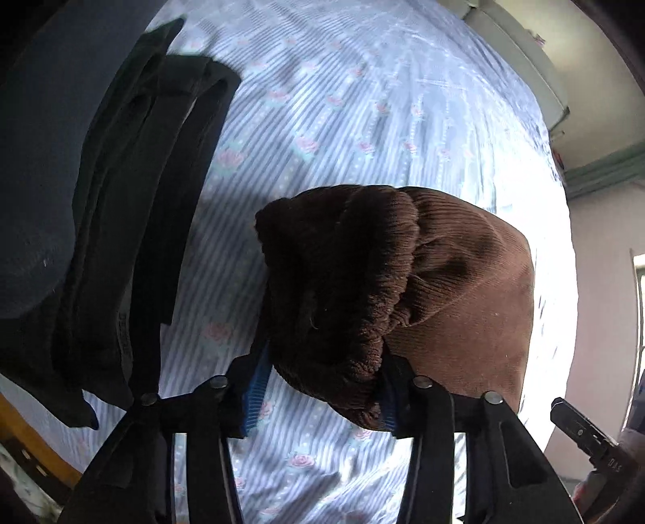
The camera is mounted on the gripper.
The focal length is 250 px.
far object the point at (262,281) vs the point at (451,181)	the point at (451,181)
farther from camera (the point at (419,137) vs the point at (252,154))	the point at (419,137)
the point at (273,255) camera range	124 mm
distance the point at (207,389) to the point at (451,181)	331 mm
